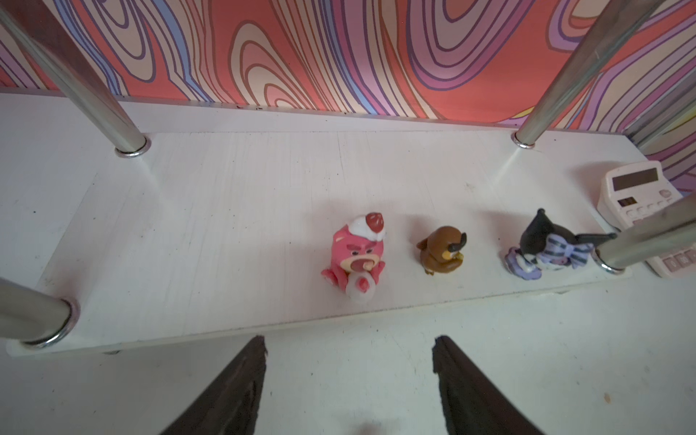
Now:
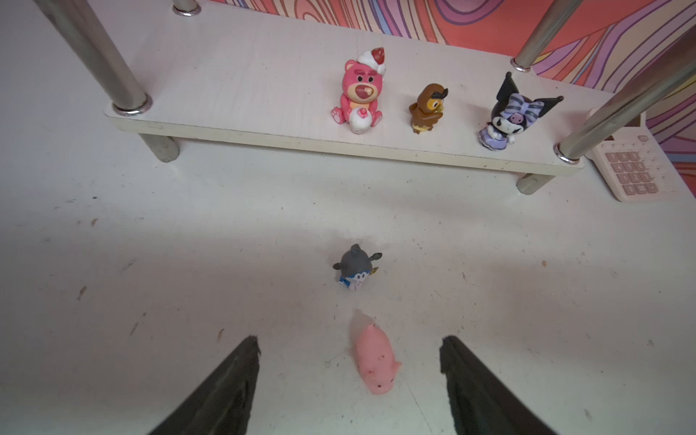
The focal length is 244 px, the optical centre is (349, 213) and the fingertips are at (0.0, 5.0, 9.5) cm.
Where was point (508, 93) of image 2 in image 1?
[542, 229]
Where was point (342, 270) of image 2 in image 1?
out of view
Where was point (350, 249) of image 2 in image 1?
out of view
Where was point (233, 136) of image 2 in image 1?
[195, 337]
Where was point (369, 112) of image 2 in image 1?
[370, 280]
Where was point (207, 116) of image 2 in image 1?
[158, 315]
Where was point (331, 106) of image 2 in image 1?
[320, 263]
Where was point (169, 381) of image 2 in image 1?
out of view
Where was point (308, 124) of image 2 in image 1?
[293, 292]
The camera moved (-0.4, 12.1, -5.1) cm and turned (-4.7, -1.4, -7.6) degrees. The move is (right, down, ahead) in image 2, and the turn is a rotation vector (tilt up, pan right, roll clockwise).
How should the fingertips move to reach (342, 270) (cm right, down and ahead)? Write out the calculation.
Match in image 1: out of view, so can't triangulate
Estimated depth: about 22.1 cm
Right of the camera: about -0.6 cm
Down from the camera: about 4.9 cm
Offset = (right, down, depth) - fingertips = (-0.6, 4.9, 22.1) - (0.0, 5.0, 9.5) = (-0.6, -0.1, 12.6) cm
Between the fingers? no
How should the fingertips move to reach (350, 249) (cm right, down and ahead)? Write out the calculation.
Match in image 1: out of view, so can't triangulate
Estimated depth: about 22.2 cm
Right of the camera: about 0.1 cm
Down from the camera: about 3.1 cm
Offset = (right, down, depth) - fingertips = (0.1, 3.1, 22.2) - (0.0, 5.0, 9.5) = (0.1, -1.9, 12.7) cm
Between the fingers? no
